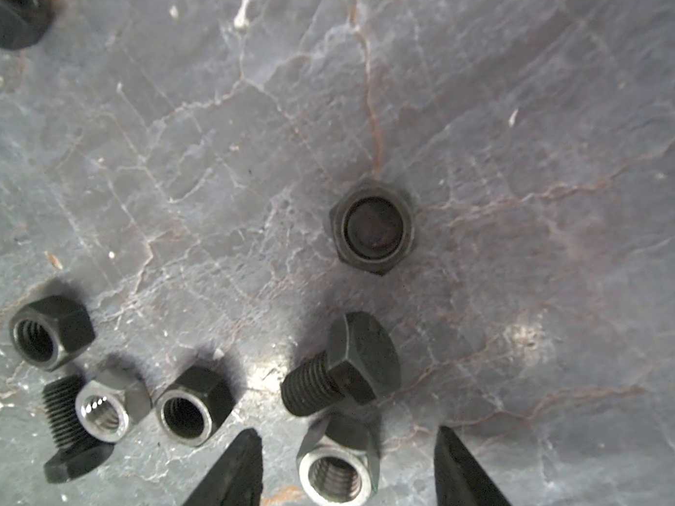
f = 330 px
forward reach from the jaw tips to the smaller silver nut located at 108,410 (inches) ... 0.9
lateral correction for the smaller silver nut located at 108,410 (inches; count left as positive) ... 3.3
